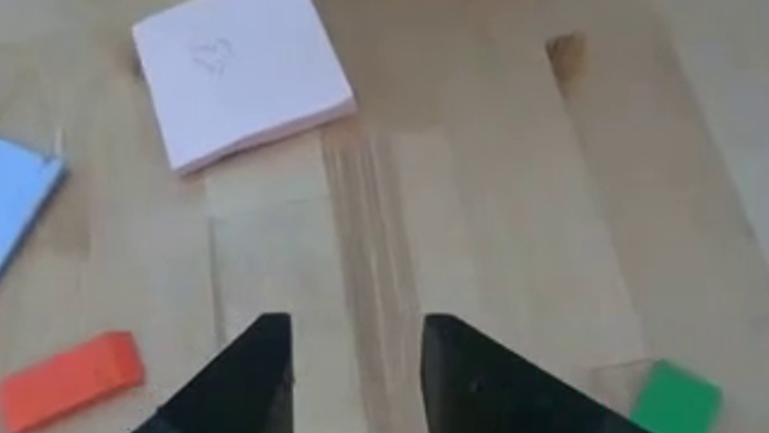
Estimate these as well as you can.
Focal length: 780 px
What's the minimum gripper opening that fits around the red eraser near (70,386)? ~2.1 centimeters
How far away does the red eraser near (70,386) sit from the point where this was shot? ~26.8 centimeters
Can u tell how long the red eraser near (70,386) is ~5.1 centimeters
